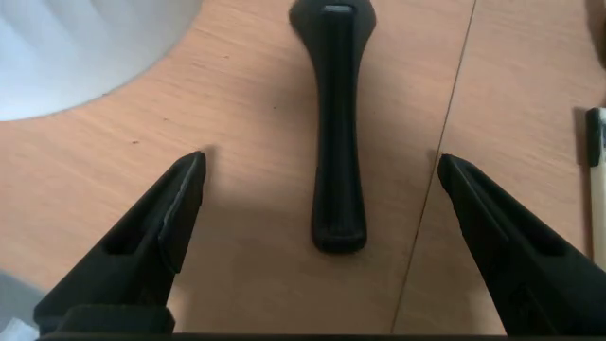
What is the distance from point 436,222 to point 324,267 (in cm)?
5.3

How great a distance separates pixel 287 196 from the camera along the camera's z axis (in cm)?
13.2

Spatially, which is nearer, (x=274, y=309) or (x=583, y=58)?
(x=274, y=309)

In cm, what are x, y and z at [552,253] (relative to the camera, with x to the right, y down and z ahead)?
(6.3, 2.2, 7.7)

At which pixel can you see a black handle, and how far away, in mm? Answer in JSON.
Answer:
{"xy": [337, 142], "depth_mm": 133}

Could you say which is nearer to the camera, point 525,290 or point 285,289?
point 525,290

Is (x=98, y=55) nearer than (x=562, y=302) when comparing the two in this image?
No

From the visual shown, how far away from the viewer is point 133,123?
14.8 cm

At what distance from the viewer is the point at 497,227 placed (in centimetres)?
8.7

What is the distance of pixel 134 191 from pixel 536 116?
0.650 feet

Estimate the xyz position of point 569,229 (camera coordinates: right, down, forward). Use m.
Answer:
(0.119, 0.028, 0.136)

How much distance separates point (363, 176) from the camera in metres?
0.136

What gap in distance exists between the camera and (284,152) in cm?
13.9

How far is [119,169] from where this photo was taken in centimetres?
14.0

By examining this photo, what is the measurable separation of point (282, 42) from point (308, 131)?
2.08 inches

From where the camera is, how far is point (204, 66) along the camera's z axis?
15.3cm

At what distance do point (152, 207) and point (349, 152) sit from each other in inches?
3.10

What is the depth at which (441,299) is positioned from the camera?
0.414 ft
